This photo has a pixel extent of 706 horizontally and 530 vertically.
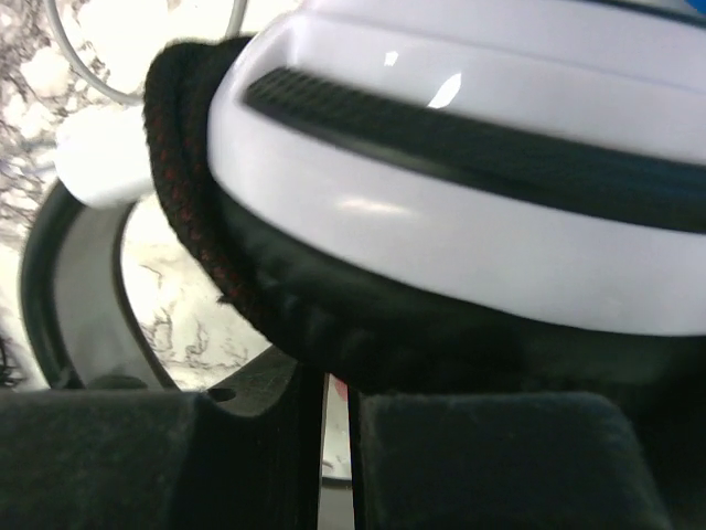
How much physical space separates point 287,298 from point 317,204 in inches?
0.68

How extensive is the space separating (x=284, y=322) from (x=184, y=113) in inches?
1.60

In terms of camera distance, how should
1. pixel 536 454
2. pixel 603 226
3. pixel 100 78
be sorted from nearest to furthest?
1. pixel 536 454
2. pixel 603 226
3. pixel 100 78

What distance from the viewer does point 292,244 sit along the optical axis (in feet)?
0.23

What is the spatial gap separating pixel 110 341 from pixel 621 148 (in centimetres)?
14.7

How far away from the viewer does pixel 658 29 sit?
0.204ft

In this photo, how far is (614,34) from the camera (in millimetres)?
62

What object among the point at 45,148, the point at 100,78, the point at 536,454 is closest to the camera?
the point at 536,454

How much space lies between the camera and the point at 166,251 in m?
0.23

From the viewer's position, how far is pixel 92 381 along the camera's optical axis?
136 millimetres

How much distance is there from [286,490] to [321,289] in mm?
34

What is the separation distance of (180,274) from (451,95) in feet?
0.66

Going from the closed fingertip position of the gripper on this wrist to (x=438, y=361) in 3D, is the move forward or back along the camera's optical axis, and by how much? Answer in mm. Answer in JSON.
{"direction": "back", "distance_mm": 79}

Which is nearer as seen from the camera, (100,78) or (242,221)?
(242,221)

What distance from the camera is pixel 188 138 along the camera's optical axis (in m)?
0.07

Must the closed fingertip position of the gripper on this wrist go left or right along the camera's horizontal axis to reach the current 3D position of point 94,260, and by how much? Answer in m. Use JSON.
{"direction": "left", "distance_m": 0.069}

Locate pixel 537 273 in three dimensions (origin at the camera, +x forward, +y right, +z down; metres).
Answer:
(0.063, 0.026, 0.001)

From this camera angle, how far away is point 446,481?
0.03m

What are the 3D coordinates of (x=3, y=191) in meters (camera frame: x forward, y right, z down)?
(0.279, -0.231, -0.050)

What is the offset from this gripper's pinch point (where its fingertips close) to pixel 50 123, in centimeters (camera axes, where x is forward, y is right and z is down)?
(8.5, -16.2, -9.9)

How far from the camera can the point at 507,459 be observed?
0.03 meters

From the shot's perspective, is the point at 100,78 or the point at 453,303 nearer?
the point at 453,303

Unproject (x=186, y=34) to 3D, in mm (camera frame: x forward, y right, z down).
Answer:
(176, -70, -96)

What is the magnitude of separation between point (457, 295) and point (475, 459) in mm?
37

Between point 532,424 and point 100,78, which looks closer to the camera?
point 532,424

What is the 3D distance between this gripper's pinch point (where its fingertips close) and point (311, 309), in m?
0.08

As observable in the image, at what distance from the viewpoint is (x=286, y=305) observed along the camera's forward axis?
7.4cm
